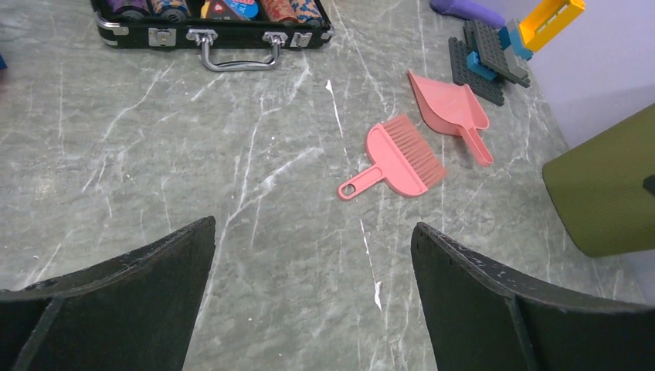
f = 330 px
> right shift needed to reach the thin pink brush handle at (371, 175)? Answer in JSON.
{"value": true}
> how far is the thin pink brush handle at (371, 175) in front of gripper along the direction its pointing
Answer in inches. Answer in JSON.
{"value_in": 8.6}
